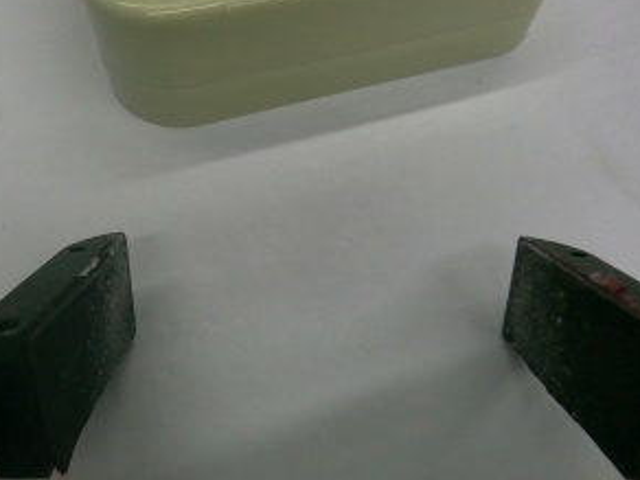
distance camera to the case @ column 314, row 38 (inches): 4.3
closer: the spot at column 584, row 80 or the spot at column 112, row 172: spot at column 112, row 172
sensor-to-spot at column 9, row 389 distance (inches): 2.2
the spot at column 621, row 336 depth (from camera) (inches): 2.7
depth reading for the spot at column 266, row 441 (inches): 3.6
